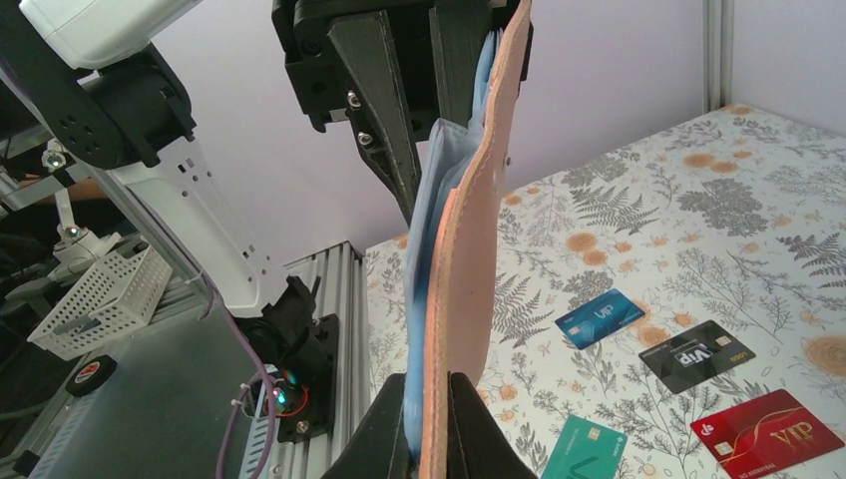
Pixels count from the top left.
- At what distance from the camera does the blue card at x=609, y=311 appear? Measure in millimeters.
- Estimated at 491 mm.
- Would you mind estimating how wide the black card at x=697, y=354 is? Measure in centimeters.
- roughly 5.1 cm
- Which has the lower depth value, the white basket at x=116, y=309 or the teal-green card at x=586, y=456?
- I'd say the teal-green card.
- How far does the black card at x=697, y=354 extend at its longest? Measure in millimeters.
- About 84 mm.
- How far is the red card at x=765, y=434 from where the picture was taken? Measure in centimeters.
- 34.0 cm.
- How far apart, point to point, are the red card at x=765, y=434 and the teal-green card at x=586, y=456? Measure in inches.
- About 5.5 in apart.
